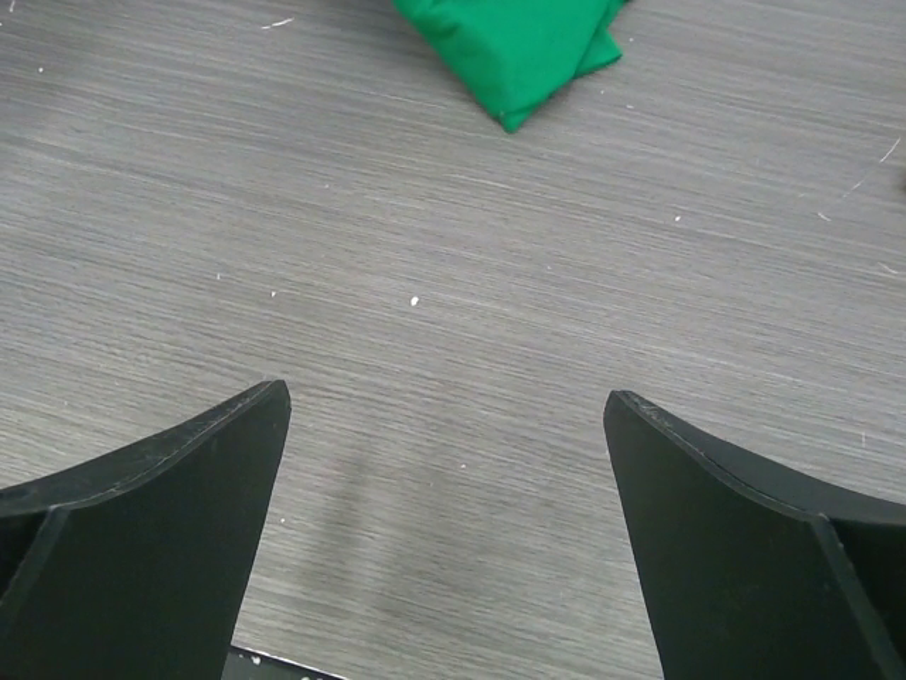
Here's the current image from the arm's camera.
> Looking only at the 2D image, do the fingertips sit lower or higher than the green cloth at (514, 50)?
The fingertips are lower in the 2D image.
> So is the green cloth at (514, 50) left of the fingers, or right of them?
Easy: right.
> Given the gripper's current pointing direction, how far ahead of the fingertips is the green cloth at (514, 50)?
Something like 28.4 centimetres.
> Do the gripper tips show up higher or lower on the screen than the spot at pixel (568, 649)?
In the 2D image, the gripper tips appear higher than the spot at pixel (568, 649).
